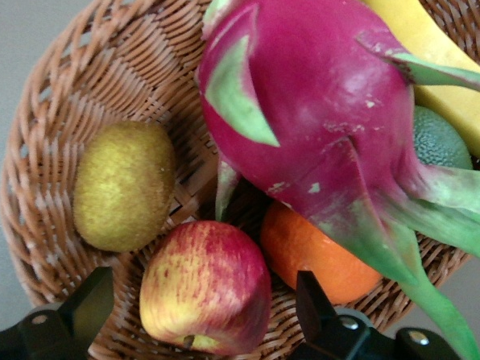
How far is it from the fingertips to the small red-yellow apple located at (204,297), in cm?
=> Roughly 1.9cm
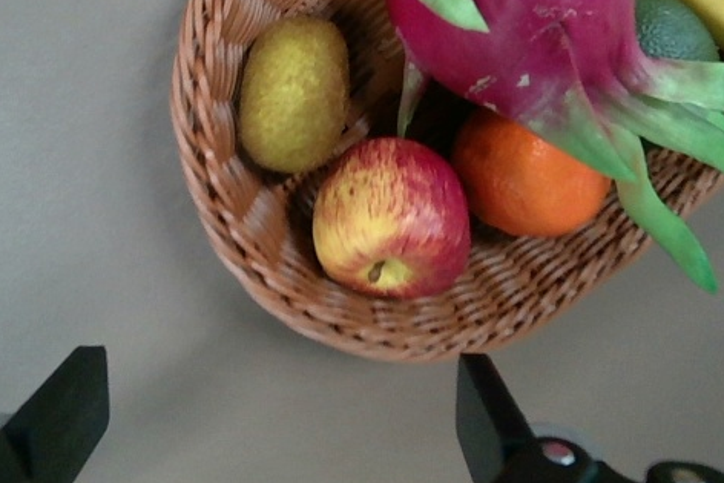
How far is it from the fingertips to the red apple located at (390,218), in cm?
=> Roughly 9.9cm
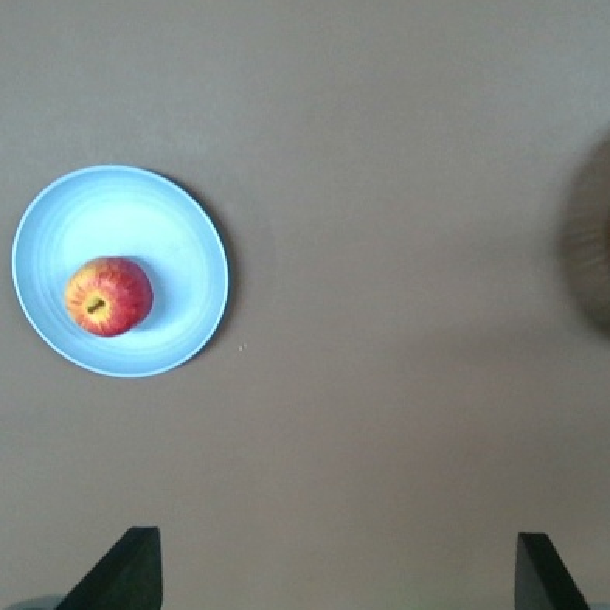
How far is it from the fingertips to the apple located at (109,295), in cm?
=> Roughly 43.8cm
